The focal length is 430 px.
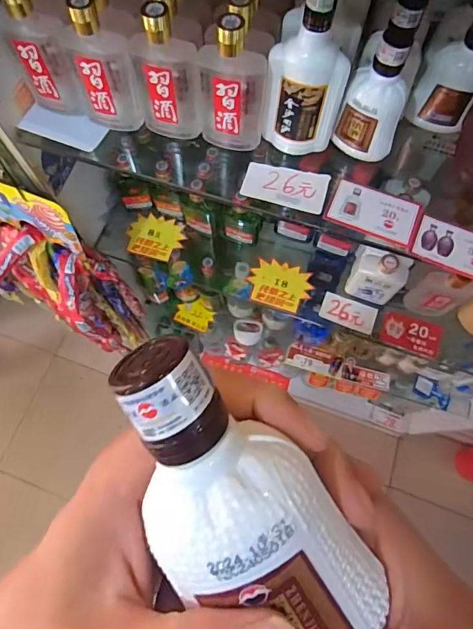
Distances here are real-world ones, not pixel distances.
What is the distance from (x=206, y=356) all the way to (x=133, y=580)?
1.297 m

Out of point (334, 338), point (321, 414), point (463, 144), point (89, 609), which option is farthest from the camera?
point (321, 414)

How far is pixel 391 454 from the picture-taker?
1.500m

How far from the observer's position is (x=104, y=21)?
37.1 cm

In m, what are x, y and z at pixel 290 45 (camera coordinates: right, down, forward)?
(0.047, -0.236, 0.356)

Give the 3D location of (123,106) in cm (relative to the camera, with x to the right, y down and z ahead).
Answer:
(-11.9, -22.1, 43.1)

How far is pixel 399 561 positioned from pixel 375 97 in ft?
1.207

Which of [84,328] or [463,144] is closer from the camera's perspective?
[463,144]

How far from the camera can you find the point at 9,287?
0.841 meters

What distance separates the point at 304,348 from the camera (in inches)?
43.47

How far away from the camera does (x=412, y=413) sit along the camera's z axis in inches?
55.14

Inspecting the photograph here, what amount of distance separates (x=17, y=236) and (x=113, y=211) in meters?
0.189

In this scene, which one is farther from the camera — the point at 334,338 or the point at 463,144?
the point at 334,338

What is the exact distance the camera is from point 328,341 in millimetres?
1039

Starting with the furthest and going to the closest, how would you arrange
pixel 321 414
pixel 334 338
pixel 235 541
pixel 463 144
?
pixel 321 414, pixel 334 338, pixel 463 144, pixel 235 541

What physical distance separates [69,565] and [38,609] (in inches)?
0.65

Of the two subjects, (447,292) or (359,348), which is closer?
(447,292)

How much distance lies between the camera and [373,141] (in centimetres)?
42.5

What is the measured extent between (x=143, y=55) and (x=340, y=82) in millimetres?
186

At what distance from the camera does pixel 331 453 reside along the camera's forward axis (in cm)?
16.2

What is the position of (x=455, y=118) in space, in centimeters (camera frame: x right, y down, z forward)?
(23.1, -20.9, 44.3)

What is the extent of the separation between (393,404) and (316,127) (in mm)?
1215

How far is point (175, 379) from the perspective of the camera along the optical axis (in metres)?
0.118
